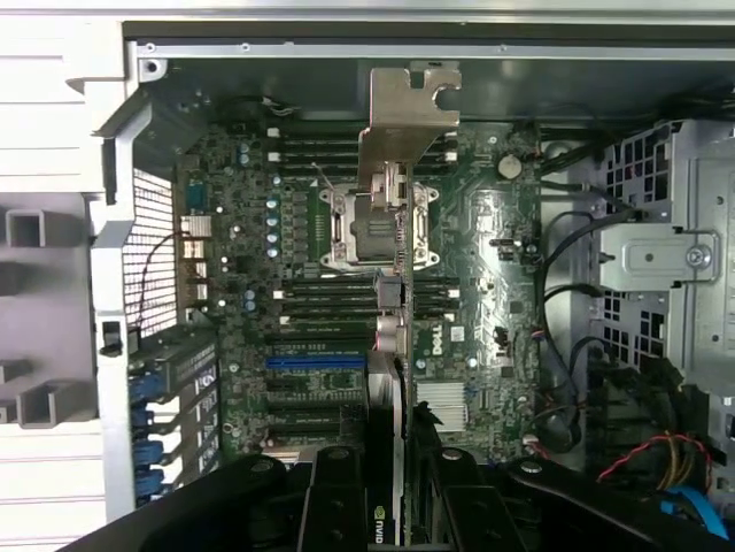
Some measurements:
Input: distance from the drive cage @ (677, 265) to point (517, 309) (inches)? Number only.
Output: 4.9
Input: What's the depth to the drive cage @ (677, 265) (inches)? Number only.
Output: 12.7
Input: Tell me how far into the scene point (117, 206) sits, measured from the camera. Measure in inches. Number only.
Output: 10.0
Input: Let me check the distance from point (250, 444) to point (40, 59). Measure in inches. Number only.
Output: 15.3
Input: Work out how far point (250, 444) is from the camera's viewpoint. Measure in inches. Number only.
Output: 15.8
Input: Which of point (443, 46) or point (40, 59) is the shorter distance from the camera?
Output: point (443, 46)
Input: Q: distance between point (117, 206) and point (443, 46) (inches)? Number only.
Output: 7.9
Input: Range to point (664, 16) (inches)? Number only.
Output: 9.6
